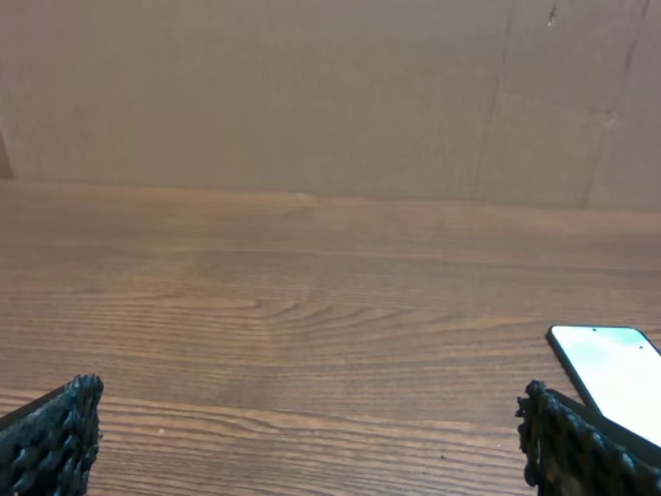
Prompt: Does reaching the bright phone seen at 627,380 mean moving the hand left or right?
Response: With the gripper as reference, the bright phone seen at 627,380 sits to the right.

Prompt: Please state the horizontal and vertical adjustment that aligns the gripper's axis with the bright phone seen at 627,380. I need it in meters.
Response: The sideways and vertical offset from the gripper's axis to the bright phone seen at 627,380 is 0.223 meters to the right and 0.151 meters down.

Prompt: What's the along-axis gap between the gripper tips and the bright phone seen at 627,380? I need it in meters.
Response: The bright phone seen at 627,380 lies ahead of the gripper tips, along the gripper axis, by 0.172 meters.

